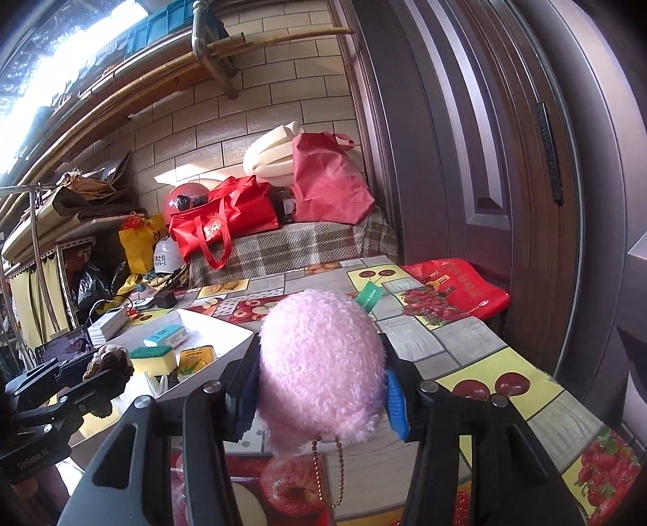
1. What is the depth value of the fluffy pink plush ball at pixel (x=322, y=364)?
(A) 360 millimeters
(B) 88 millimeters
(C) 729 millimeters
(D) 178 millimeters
B
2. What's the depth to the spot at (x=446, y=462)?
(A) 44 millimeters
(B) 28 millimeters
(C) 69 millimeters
A
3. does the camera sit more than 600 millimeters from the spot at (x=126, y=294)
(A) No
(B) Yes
B
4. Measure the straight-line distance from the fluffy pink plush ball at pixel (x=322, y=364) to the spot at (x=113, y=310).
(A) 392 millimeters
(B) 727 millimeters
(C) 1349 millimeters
B
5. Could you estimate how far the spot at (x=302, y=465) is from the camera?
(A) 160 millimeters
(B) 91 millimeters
A
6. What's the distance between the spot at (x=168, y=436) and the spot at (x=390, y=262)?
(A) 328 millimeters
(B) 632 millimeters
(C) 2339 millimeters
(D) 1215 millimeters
B
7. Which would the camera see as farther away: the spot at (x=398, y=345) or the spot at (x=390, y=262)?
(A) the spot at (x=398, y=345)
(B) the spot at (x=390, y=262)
B
